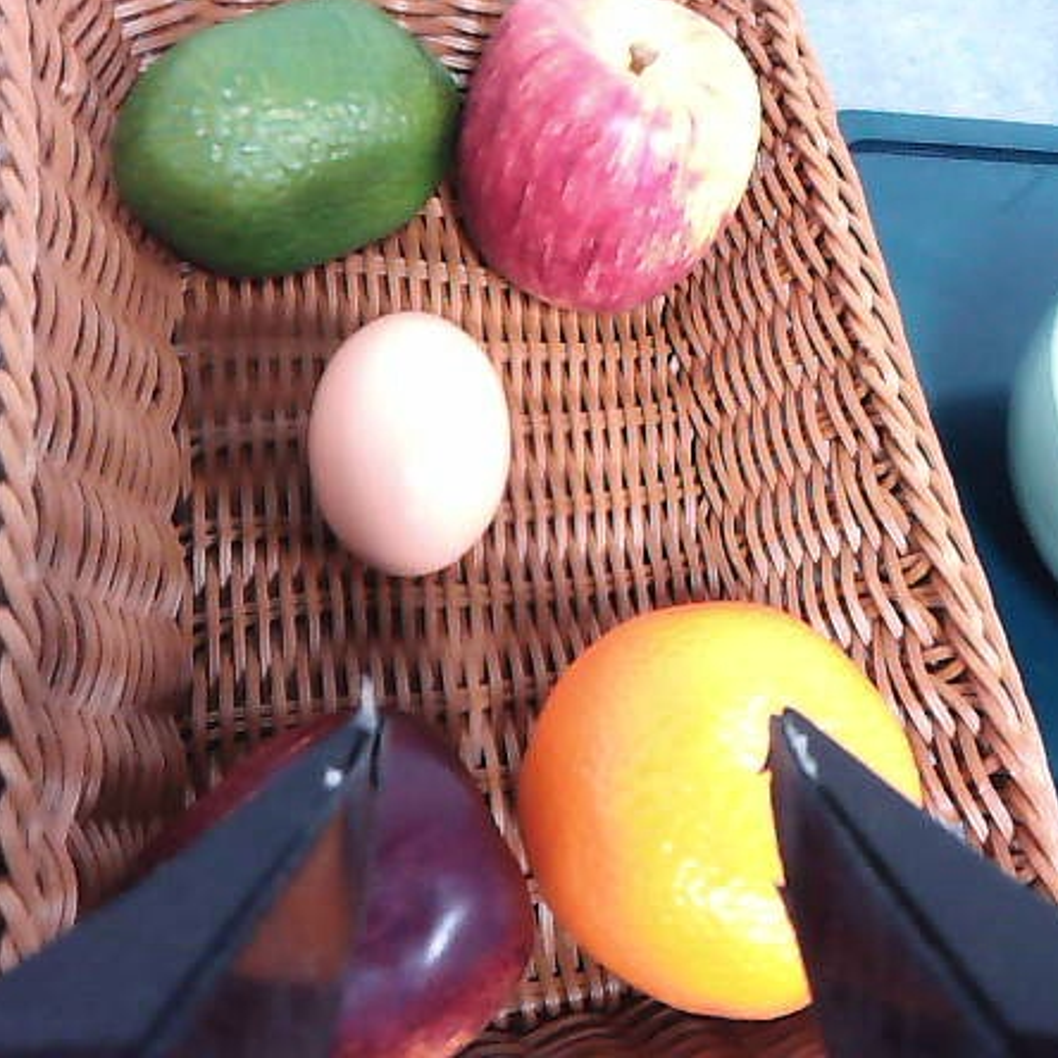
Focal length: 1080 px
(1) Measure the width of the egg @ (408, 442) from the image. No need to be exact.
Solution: 4 centimeters
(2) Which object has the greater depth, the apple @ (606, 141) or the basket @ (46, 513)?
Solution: the apple
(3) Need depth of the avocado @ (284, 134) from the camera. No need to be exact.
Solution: 23 centimeters
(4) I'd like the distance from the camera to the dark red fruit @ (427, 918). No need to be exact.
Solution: 17 centimeters
